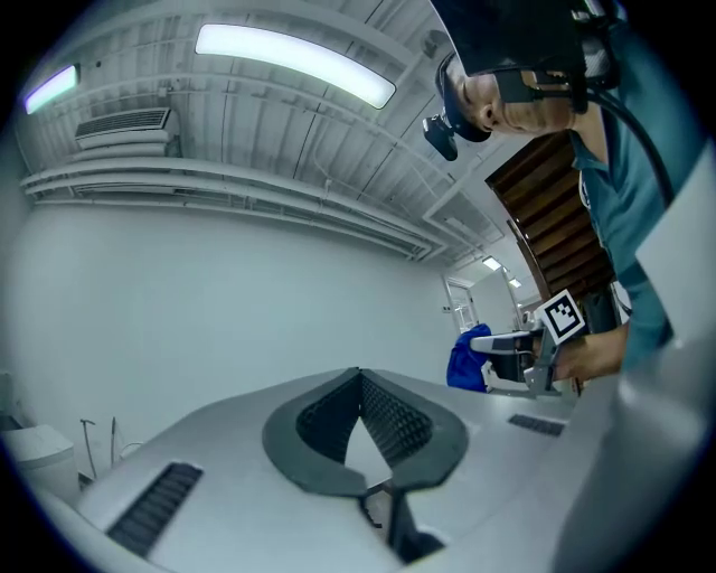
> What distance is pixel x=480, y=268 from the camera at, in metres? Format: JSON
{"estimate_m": 3.560}
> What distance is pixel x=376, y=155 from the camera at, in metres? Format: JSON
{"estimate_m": 1.352}
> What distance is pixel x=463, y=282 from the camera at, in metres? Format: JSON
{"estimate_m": 3.033}
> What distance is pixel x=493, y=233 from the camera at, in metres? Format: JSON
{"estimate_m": 2.358}
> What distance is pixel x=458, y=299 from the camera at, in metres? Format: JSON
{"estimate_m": 2.892}
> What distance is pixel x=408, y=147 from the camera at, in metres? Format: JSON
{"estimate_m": 1.087}
